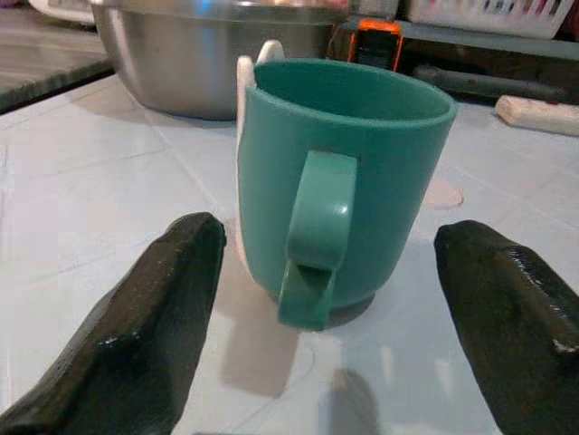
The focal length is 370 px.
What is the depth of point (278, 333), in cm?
15.4
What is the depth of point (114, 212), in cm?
21.7
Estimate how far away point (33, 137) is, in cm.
29.4
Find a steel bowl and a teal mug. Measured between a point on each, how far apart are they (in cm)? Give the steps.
Steel bowl: pixel (174, 50), depth ≈ 31.0 cm
Teal mug: pixel (340, 140), depth ≈ 10.5 cm
Difference across the image ≈ 16.2 cm
Depth difference = 31.0 − 10.5 = 20.5 cm
Straight-line distance = √(difference across the image² + depth difference²) = √(16.2² + 20.5²) = 26.1 cm
